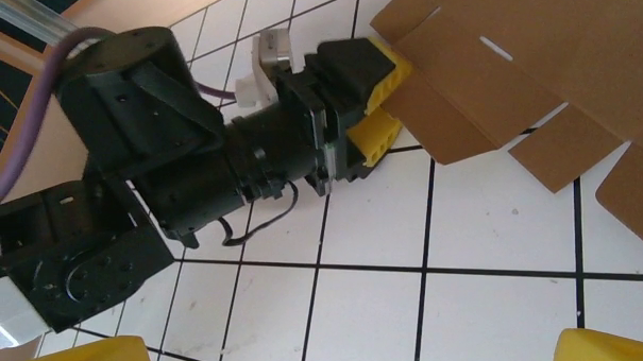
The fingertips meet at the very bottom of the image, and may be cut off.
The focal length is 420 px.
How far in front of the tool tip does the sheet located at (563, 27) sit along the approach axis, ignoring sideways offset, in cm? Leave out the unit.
26.0
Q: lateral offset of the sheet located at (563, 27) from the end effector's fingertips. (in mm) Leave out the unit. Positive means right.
160
